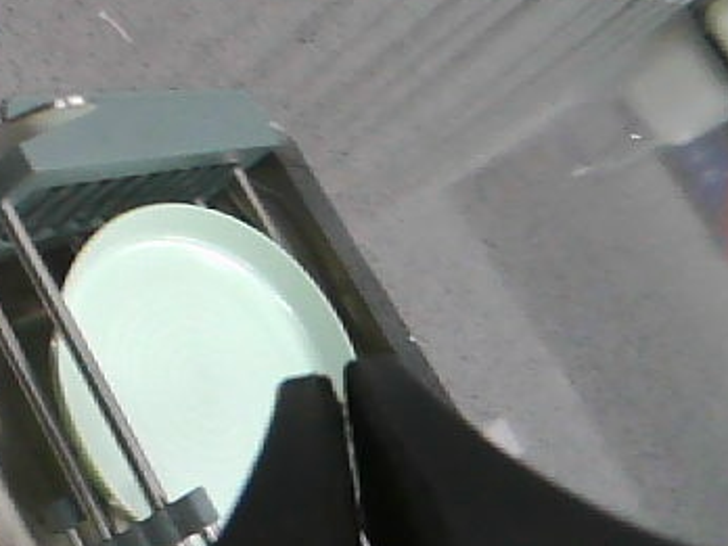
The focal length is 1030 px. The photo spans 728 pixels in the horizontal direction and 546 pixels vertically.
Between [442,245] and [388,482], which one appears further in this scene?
[442,245]

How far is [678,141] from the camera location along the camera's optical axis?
1.38 meters

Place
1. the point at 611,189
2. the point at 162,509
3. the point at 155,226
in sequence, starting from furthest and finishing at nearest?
the point at 611,189 > the point at 155,226 > the point at 162,509

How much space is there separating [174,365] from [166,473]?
0.187ft

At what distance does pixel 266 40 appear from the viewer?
66.6cm

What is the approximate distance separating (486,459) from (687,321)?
3.092ft

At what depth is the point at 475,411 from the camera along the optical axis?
0.61m

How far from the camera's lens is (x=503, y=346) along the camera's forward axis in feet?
2.21

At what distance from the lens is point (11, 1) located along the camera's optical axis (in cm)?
46.0

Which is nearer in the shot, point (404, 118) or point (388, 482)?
point (388, 482)

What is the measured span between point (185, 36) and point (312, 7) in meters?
0.18

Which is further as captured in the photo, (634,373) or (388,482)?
(634,373)

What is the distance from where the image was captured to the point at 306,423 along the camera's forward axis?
0.362 feet

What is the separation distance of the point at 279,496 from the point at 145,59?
0.47 metres

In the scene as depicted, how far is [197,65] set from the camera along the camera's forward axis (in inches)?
22.71

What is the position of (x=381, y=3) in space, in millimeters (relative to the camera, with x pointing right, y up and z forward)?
(15, 222, 846)

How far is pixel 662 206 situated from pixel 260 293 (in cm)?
70.7

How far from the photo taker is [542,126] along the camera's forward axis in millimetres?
980

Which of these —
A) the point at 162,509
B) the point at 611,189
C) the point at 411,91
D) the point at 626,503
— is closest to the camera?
the point at 162,509

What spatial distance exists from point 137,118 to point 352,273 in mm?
179

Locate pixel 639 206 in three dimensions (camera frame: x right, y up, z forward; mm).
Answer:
(274, 68, 1076)

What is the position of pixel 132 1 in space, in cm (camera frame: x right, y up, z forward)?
(-12.6, 14.9, 55.0)

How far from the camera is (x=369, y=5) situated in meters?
0.82
